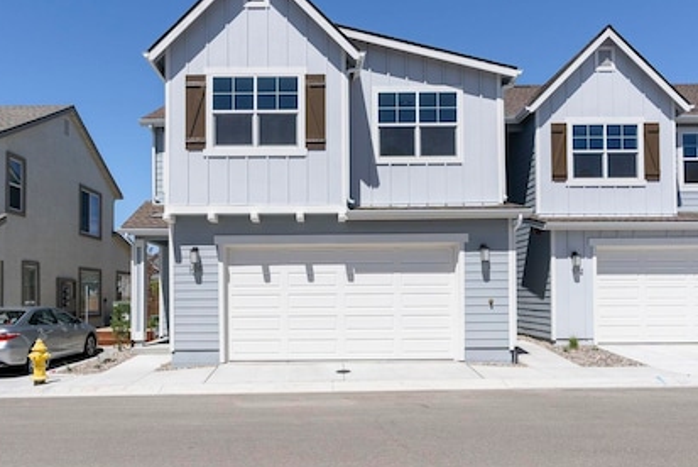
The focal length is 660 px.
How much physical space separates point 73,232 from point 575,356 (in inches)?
670

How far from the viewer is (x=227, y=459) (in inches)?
271

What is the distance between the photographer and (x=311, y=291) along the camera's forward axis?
46.0 ft

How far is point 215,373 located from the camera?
12.7 meters

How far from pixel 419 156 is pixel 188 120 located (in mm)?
4882

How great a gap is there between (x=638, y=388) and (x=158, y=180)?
12184mm

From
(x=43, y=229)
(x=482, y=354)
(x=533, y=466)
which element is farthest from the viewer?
(x=43, y=229)

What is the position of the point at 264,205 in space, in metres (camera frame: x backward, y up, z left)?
(-13.29, 0.57, 1.72)

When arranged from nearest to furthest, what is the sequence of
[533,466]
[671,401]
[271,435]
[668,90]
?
[533,466] → [271,435] → [671,401] → [668,90]

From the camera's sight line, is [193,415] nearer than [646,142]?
Yes

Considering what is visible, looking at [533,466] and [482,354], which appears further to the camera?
[482,354]

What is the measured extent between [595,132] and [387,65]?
5829mm

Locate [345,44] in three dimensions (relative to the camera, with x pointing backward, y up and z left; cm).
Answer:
(-1321, 381, 7)

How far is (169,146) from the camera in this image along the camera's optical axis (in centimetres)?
1327

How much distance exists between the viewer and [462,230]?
1378 centimetres

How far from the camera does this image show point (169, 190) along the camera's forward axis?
13275 millimetres

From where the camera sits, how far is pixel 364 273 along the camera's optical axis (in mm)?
14017

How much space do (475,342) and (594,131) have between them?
6501mm

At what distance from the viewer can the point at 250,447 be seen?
735 centimetres

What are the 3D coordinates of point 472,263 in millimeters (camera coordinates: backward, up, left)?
(-13744, -603, -2544)

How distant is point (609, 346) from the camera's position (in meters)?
16.0

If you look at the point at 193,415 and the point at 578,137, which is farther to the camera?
the point at 578,137

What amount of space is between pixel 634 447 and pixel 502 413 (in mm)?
2103
